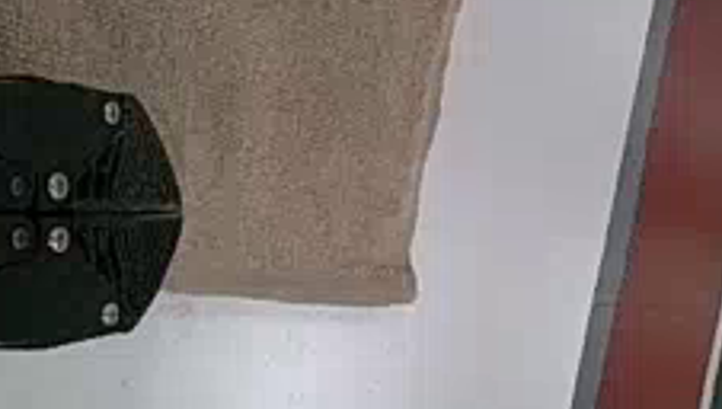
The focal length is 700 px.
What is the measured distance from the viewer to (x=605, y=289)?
78.57 inches

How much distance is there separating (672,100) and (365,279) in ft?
6.846

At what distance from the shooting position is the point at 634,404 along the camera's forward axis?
223.6cm

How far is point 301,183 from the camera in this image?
9.96 inches

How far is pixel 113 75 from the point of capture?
0.209 m

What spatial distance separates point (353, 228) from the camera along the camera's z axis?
0.885 feet

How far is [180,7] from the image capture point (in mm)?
214

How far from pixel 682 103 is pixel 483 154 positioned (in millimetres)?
2074

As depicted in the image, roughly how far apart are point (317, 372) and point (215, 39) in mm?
135

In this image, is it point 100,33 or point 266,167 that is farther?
point 266,167

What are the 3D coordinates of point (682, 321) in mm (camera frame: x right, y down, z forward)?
(1150, 418, 2394)

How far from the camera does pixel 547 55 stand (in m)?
0.345

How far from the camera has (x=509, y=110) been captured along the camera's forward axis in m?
0.333

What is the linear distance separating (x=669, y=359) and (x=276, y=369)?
243.8 cm

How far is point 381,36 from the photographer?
262mm

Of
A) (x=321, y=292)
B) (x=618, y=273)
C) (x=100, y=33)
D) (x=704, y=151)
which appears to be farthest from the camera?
(x=704, y=151)

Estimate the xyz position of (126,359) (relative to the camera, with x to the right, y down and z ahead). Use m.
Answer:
(-0.075, 0.050, 0.229)

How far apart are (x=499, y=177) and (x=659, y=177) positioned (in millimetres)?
1983

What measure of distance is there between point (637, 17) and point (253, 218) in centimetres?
27.4

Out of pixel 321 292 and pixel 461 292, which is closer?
pixel 321 292

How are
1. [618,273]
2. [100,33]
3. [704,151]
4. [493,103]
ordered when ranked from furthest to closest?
[704,151]
[618,273]
[493,103]
[100,33]

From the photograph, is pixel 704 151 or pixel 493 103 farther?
pixel 704 151

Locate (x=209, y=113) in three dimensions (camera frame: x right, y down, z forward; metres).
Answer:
(-0.048, -0.029, 0.226)
